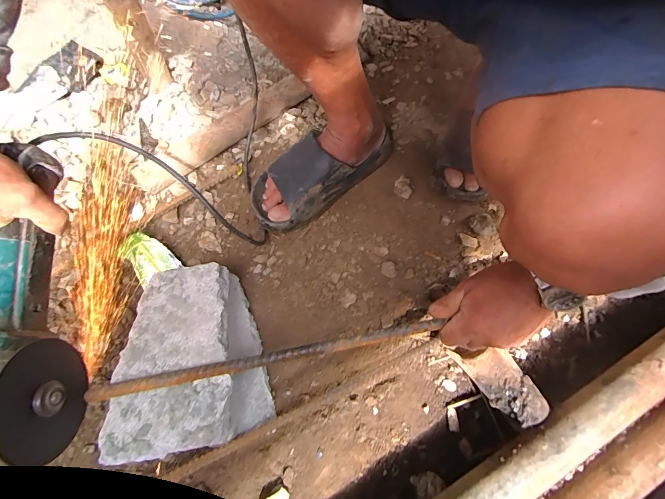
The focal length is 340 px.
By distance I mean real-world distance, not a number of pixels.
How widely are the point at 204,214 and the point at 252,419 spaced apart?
31.6cm

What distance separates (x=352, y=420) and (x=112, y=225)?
1.528 feet

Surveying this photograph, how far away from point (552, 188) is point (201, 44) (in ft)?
2.375

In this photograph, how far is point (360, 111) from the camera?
463 mm

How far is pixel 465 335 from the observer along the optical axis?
339 millimetres

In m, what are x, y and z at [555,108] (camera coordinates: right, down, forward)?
(0.142, -0.089, 0.214)

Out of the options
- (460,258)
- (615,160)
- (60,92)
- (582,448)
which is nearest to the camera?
(615,160)

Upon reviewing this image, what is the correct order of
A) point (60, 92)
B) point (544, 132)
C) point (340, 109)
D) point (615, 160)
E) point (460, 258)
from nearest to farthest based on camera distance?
point (615, 160)
point (544, 132)
point (340, 109)
point (460, 258)
point (60, 92)

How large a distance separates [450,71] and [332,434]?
2.263 ft

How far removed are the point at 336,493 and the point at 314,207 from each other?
366 mm

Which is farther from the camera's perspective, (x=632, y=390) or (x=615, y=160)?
(x=632, y=390)

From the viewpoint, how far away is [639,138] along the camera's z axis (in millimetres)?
179

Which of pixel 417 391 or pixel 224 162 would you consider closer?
pixel 417 391

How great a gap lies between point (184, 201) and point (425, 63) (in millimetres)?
546

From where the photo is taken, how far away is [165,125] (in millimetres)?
613

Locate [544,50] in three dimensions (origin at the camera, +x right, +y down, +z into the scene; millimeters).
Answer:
(150, -140, 238)

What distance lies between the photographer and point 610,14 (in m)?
0.220

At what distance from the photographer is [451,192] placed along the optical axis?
20.81 inches

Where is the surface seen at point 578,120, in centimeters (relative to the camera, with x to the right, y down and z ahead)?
(14.5, -7.6, 19.9)

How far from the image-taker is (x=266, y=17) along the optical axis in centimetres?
29.1

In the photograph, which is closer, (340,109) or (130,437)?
(130,437)

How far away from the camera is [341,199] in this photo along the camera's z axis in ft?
1.818

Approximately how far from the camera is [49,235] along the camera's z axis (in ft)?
1.086
